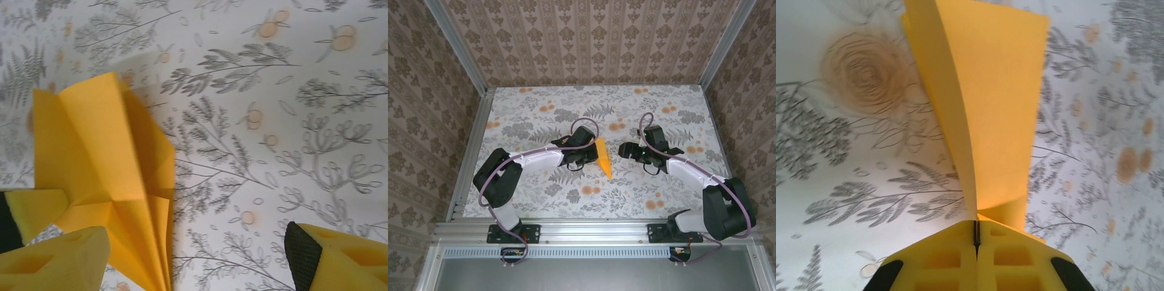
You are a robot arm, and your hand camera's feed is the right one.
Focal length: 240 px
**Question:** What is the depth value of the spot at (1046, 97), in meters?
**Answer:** about 0.179 m

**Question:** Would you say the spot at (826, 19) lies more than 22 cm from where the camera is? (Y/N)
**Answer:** N

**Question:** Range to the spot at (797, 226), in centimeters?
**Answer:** about 10.9 cm

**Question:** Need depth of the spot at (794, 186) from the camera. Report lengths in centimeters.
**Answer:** about 10.7 cm

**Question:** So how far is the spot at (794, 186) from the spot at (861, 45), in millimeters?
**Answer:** about 73 mm

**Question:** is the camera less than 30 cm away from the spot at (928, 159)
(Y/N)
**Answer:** Y

